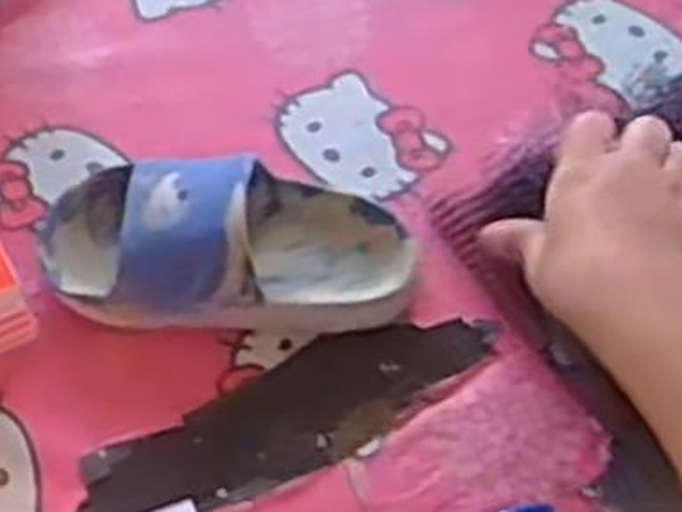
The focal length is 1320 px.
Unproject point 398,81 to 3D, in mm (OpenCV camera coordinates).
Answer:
(30, -95, 727)

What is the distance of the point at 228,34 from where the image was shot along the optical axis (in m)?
0.730

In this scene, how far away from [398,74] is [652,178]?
0.173 meters

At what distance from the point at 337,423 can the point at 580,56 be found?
27.2 cm

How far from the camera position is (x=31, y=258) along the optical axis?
62.2cm

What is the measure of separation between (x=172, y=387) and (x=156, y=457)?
3.7cm

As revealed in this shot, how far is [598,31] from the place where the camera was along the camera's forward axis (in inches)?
30.06

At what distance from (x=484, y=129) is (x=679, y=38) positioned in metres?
0.140

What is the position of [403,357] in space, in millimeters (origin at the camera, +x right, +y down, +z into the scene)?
(29, 48, 634)

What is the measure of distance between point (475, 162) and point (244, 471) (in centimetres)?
20.9

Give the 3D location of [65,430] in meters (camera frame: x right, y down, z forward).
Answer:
(-0.124, 0.079, 0.585)

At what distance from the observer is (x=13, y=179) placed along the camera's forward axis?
65.6 centimetres

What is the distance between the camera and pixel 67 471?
574 mm

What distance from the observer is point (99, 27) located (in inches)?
28.24

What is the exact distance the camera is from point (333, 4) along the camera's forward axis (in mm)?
746

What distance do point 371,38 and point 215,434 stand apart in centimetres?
25.5

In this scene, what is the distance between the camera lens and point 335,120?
2.319 ft

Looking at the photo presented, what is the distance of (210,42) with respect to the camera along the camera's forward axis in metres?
0.724
